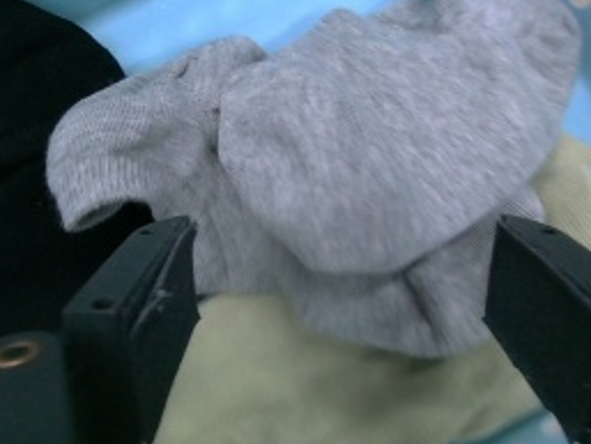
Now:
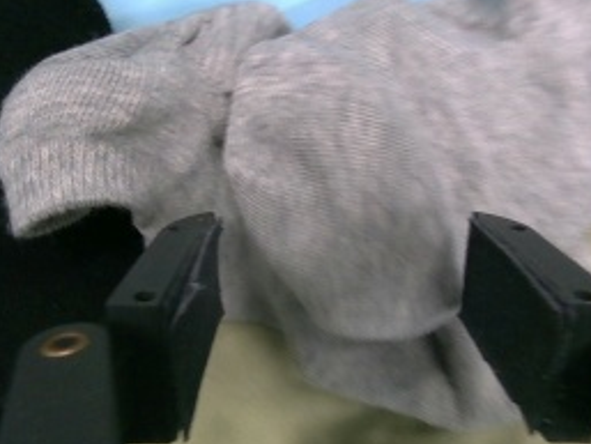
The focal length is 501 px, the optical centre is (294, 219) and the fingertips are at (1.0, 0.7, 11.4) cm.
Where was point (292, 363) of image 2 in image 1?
[298, 324]
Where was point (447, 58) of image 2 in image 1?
[391, 58]
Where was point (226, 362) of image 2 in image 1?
[242, 328]
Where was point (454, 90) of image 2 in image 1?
[400, 83]
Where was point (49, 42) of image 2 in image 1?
[78, 92]
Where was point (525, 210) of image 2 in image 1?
[473, 169]
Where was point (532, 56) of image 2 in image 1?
[462, 43]
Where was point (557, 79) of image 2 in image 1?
[485, 58]
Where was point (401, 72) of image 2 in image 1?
[355, 76]
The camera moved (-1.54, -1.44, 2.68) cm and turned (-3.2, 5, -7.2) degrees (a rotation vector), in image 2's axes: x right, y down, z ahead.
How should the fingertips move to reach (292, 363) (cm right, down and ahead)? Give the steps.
Same point in image 1: (298, 324)
Lens distortion: small
Corrected for the turn = (298, 324) rotated by (3.2, -5, 7.2) degrees = (243, 292)
Shift in y = 292 - 363 = -71 px
Pixels from centre = 292 - 219 = 73 px
Depth = (focal length × move down - pixels from centre × move ahead) / shift = (501 × (-1.44) - 73 × 2.68) / (-71) = (-721.44 - 195.64) / (-71) = -917.08 / (-71) = 12.9 cm
Right of the camera = (x - centre x) × depth / focal length = (292 - 294) × 12.9 / 501 = -0.1 cm
Down from the camera = (y - centre y) × depth / focal length = (363 - 219) × 12.9 / 501 = 3.7 cm
Offset = (right, down, depth) - fingertips = (-0.1, 3.7, 12.9) - (1.0, 0.7, 11.4) = (-1.1, 3.0, 1.5) cm
Between the fingers? no
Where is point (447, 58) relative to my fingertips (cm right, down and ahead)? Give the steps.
Same point in image 1: (391, 58)
Lens distortion: small
Corrected for the turn = (391, 58) rotated by (3.2, -5, 7.2) degrees = (369, 40)
Shift in x = 369 - 447 = -78 px
Pixels from centre = 369 - 294 = 75 px
Depth = (focal length × move right - pixels from centre × move ahead) / shift = (501 × (-1.54) - 75 × 2.68) / (-78) = (-771.54 - 201) / (-78) = -972.54 / (-78) = 12.5 cm
Right of the camera = (x - centre x) × depth / focal length = (447 - 294) × 12.5 / 501 = 3.8 cm
Down from the camera = (y - centre y) × depth / focal length = (58 - 219) × 12.5 / 501 = -4.0 cm
Offset = (right, down, depth) - fingertips = (3.8, -4.0, 12.5) - (1.0, 0.7, 11.4) = (2.8, -4.7, 1.1) cm
Between the fingers? no
